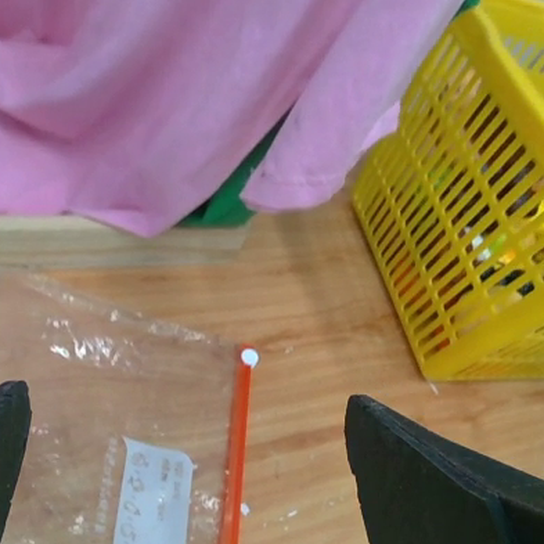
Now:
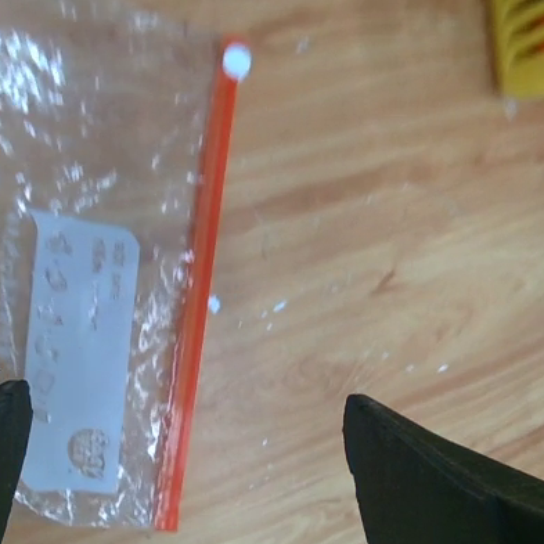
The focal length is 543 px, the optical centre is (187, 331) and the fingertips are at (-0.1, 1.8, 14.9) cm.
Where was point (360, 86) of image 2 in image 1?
[329, 373]
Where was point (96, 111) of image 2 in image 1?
[165, 383]
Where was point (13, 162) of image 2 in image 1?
[113, 409]
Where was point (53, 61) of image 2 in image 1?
[141, 355]
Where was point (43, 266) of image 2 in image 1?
[129, 473]
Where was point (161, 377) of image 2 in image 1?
out of view
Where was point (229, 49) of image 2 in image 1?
[244, 350]
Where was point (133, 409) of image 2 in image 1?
out of view
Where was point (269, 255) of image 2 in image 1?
[280, 476]
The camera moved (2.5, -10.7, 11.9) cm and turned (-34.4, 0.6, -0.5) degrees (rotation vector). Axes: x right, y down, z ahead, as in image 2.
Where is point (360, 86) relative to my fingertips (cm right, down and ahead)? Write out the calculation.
Match in image 1: (329, 373)
Lens distortion: small
Without the rotation = (329, 373) rotated by (34.4, -0.6, 0.5) degrees = (345, 20)
Parallax in y = 20 − 86 = -66 px
Pixels from centre = 20 − 331 = -311 px
Depth = (focal length × move down − pixels from centre × move ahead) ÷ parallax = (543 × (-10.7) − (-311) × 11.9) ÷ (-66) = (-5810.1 − (-3700.9)) ÷ (-66) = -2109.2 ÷ (-66) = 32.0 cm
Right of the camera ≈ 10.3 cm
Down from the camera ≈ -14.6 cm
From the fingertips = (right, down, depth) − fingertips = (10.3, -14.6, 32.0) − (-0.1, 1.8, 14.9) = (10.4, -16.4, 17.1) cm
Between the fingers? no
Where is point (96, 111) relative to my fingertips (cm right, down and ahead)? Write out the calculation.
Match in image 1: (165, 383)
Lens distortion: small
Without the rotation = (165, 383) rotated by (34.4, -0.6, 0.5) degrees = (157, 31)
Parallax in y = 31 − 111 = -80 px
Pixels from centre = 31 − 331 = -300 px
Depth = (focal length × move down − pixels from centre × move ahead) ÷ parallax = (543 × (-10.7) − (-300) × 11.9) ÷ (-80) = (-5810.1 − (-3570)) ÷ (-80) = -2240.1 ÷ (-80) = 28.0 cm
Right of the camera = (x − centre x) × depth ÷ focal length = (96 − 187) × 28.0 ÷ 543 = -4.7 cm
Down from the camera = (y − centre y) × depth ÷ focal length = (111 − 331) × 28.0 ÷ 543 = -11.3 cm
From the fingertips = (right, down, depth) − fingertips = (-4.7, -11.3, 28.0) − (-0.1, 1.8, 14.9) = (-4.6, -13.1, 13.1) cm
Between the fingers? no
